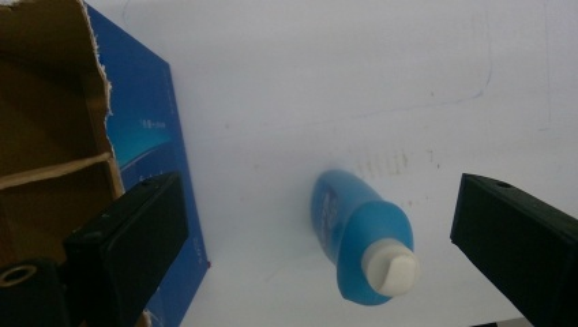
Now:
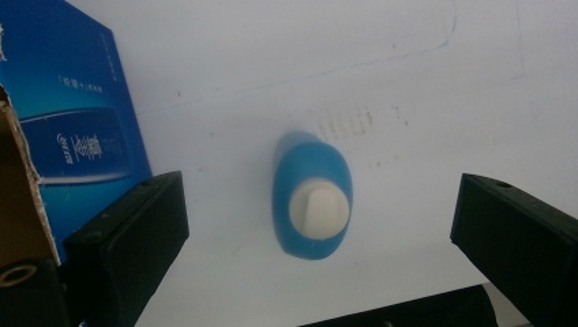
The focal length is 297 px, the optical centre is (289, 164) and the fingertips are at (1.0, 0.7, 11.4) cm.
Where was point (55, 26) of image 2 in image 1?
[137, 72]
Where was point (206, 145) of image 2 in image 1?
[249, 176]
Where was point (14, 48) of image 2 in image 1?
[117, 102]
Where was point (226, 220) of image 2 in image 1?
[263, 248]
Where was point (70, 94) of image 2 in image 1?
[146, 135]
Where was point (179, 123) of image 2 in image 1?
[225, 154]
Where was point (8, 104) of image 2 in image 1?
[112, 155]
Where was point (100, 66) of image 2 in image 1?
[162, 101]
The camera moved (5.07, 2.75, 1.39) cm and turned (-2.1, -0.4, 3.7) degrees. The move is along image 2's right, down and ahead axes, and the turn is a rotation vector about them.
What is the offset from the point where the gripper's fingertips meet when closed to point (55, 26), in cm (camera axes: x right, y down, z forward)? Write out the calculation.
Match in image 1: (137, 72)
Lens distortion: small
Corrected for the turn = (137, 72) rotated by (2.1, 0.4, -3.7) degrees = (132, 70)
Disparity in x = 132 - 55 = 77 px
Pixels from centre = 132 - 289 = -157 px
Depth = (focal length · move right - pixels from centre · move ahead) / disparity = (297 · 5.07 - (-157) · 1.39) / 77 = (1505.79 - (-218.23)) / 77 = 1724.02 / 77 = 22.4 cm
Right of the camera ≈ -17.8 cm
Down from the camera ≈ -10.5 cm
Offset = (right, down, depth) - fingertips = (-17.8, -10.5, 22.4) - (1.0, 0.7, 11.4) = (-18.8, -11.2, 11.0) cm
Would closing now pinch that exact spot? no
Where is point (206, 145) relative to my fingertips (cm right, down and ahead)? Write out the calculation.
Match in image 1: (249, 176)
Lens distortion: small
Corrected for the turn = (249, 176) rotated by (2.1, 0.4, -3.7) degrees = (252, 168)
Disparity in x = 252 - 206 = 46 px
Pixels from centre = 252 - 289 = -37 px
Depth = (focal length · move right - pixels from centre · move ahead) / disparity = (297 · 5.07 - (-37) · 1.39) / 46 = (1505.79 - (-51.43)) / 46 = 1557.22 / 46 = 33.9 cm
Right of the camera = (x - centre x) · depth / focal length = (206 - 289) · 33.9 / 297 = -9.5 cm
Down from the camera = (y - centre y) · depth / focal length = (145 - 164) · 33.9 / 297 = -2.2 cm
Offset = (right, down, depth) - fingertips = (-9.5, -2.2, 33.9) - (1.0, 0.7, 11.4) = (-10.5, -2.9, 22.5) cm
Would closing now pinch that exact spot? no
